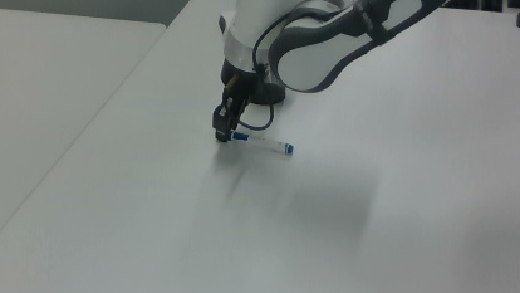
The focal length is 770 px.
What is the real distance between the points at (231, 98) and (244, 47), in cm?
11.5
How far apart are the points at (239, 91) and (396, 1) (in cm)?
33.2
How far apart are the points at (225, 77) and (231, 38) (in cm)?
8.0
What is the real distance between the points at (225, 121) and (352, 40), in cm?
30.0
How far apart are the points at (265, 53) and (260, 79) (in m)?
0.067
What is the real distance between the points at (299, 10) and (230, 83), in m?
0.188
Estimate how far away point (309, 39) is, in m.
1.031
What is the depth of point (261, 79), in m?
1.231
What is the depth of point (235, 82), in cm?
123.0
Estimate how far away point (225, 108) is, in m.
1.256
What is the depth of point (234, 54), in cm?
119.0
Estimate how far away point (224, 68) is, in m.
1.242
